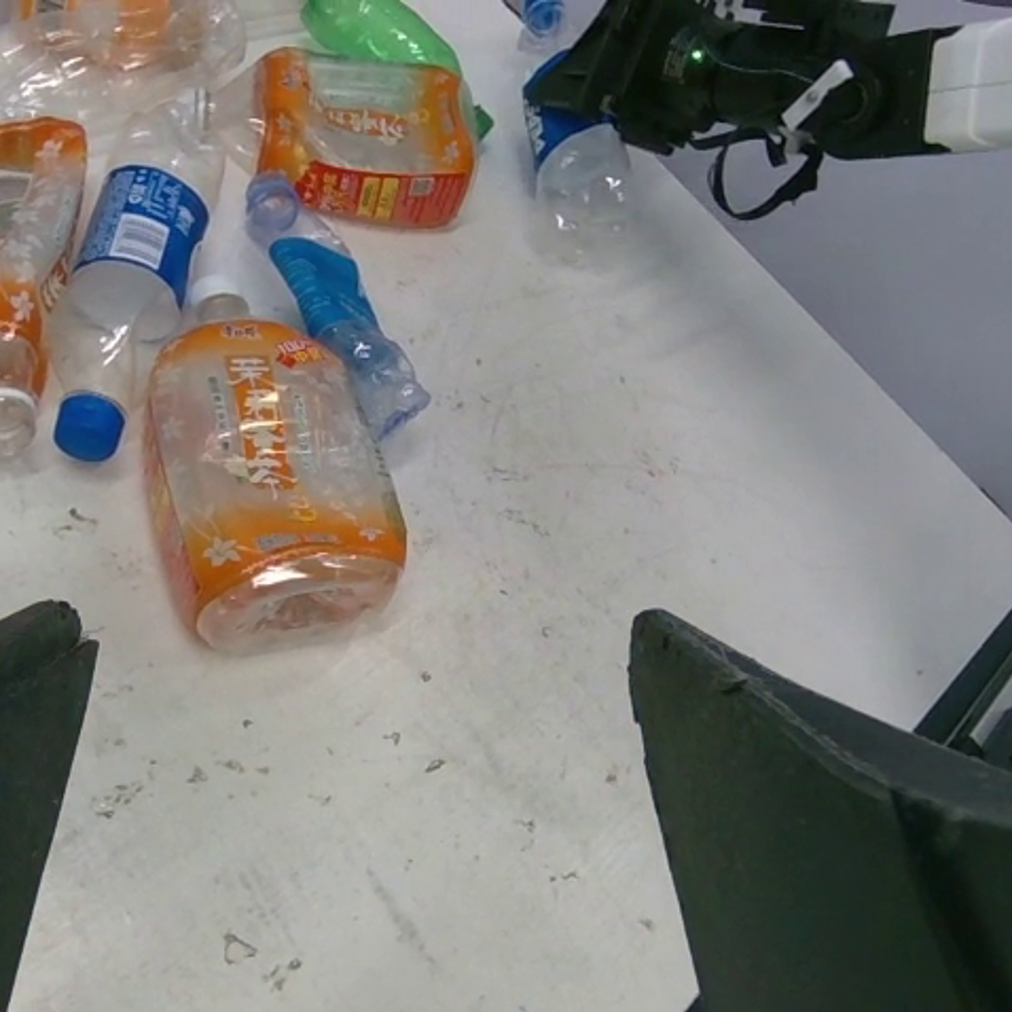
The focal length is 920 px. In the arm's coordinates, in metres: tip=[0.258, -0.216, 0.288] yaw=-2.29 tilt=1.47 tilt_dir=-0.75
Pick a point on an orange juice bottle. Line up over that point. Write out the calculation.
Orange juice bottle: at (280, 530)
Going straight down, the gripper lands at: (148, 915)
Offset right in the image ≈ 0.026 m
Offset up in the image ≈ 0.145 m
Image right, in the arm's axes = (cos(yaw), sin(yaw)) = (cos(-2.29), sin(-2.29)) = (-0.659, -0.752)
Image up, in the arm's axes = (-sin(yaw), cos(yaw)) = (0.752, -0.659)
Move = offset right × image right + offset up × image up = 0.026 × (-0.659, -0.752) + 0.145 × (0.752, -0.659) = (0.092, -0.115) m
New position = tip + move = (0.258, -0.216) + (0.092, -0.115) = (0.350, -0.331) m
Length of the move = √(0.092² + (-0.115)²) = 0.147 m
Lined up already (within 0.02 m)? 0.147 ≥ 0.02, so no
